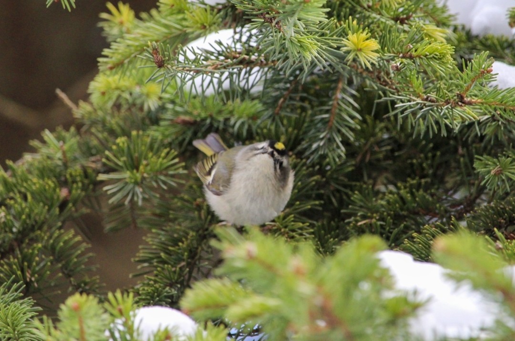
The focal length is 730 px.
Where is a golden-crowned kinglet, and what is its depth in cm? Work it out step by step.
Position in the image: (244, 179)
Edge pixels: (193, 144), (289, 199)
Span in the image = sqrt((289 - 193)**2 + (199 - 144)**2) = 111 px
Actual span ~ 8.0 cm
Distance = focal length * actual span / span in the image = 730 * 8.0 / 111 = 52.6 cm
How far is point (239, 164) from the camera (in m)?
0.55
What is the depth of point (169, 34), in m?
0.45
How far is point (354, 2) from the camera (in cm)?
43.4
